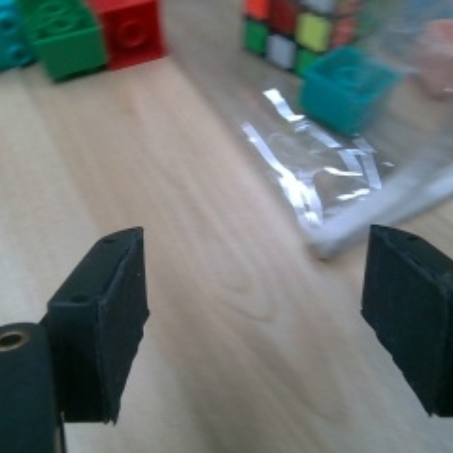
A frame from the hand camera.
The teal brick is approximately 0.034 meters in width.
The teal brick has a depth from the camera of 0.182 meters.
